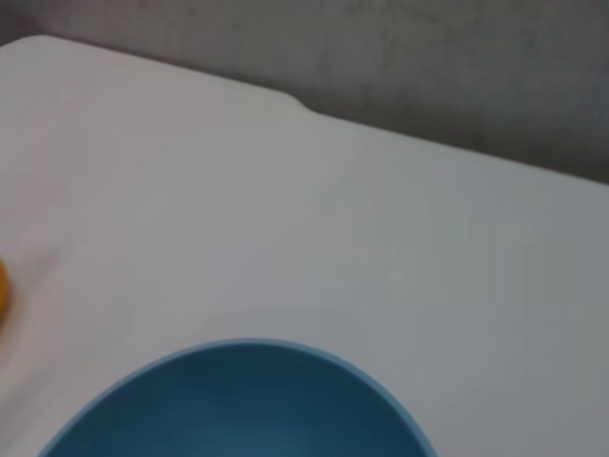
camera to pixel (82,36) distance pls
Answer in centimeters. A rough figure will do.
78
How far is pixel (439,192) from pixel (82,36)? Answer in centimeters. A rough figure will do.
56
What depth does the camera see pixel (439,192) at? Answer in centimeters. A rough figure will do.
49
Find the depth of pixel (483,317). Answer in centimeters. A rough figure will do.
37
